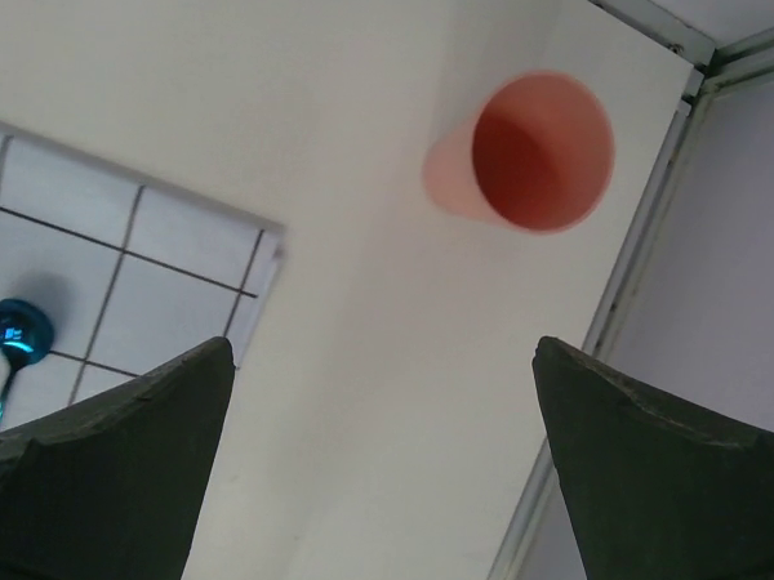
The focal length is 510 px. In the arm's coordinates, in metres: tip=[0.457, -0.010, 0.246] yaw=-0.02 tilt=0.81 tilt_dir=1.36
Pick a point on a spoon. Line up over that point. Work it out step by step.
Spoon: at (21, 328)
Spot straight below the gripper: (321, 279)
Gap right in the image ≈ -0.192 m
Gap up in the image ≈ -0.025 m
Image right, in the arm's axes = (cos(yaw), sin(yaw)) = (cos(-0.02), sin(-0.02)) = (1.000, -0.020)
Image up, in the arm's axes = (-sin(yaw), cos(yaw)) = (0.020, 1.000)
Move = gap right × image right + gap up × image up = -0.192 × (1.000, -0.020) + (-0.025) × (0.020, 1.000) = (-0.193, -0.021) m
Goal = tip + move = (0.457, -0.010) + (-0.193, -0.021) = (0.264, -0.031) m
Length of the move = √((-0.193)² + (-0.021)²) = 0.194 m
Lined up before moving (within 0.02 m)? 0.194 ≥ 0.02, so no
